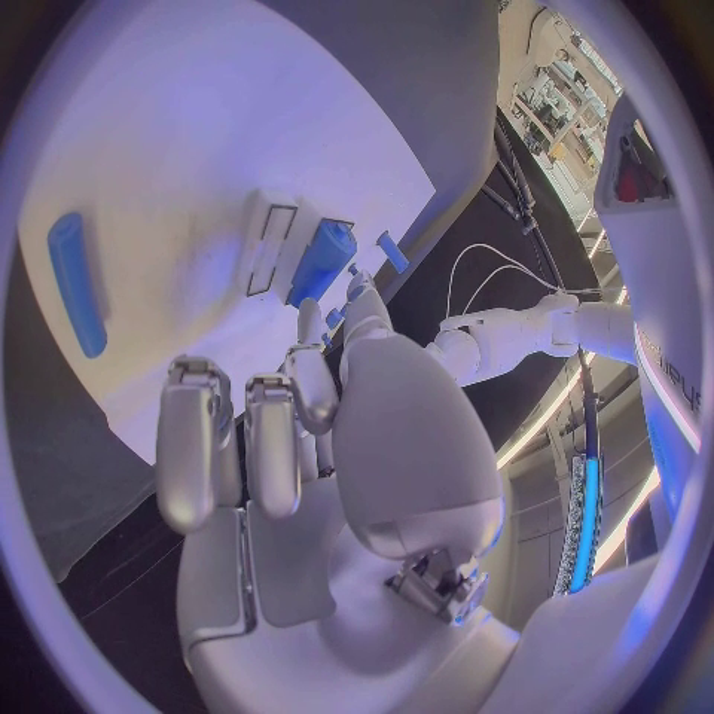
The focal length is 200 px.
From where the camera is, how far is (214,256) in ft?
0.30

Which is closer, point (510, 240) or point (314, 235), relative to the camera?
point (314, 235)

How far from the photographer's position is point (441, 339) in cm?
33.4

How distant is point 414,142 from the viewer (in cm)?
13.6

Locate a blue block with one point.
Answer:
(322,261)

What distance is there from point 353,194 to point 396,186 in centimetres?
6.6

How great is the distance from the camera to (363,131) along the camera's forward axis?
3.84 inches

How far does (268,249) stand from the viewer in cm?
10.5

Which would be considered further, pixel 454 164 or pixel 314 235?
pixel 454 164

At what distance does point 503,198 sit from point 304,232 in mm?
755

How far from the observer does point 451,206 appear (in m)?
0.39

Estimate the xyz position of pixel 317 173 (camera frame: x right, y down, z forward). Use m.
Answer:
(-0.019, -0.089, 0.102)

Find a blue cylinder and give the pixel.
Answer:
[75, 281]

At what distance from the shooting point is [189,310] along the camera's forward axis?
3.95 inches

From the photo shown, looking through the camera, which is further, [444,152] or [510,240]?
[510,240]

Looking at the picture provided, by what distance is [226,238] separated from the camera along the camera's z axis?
0.09 metres

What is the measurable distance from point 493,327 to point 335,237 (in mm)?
341

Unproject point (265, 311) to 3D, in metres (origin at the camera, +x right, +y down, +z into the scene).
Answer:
(-0.077, -0.033, 0.174)

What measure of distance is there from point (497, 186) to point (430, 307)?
17.34 inches
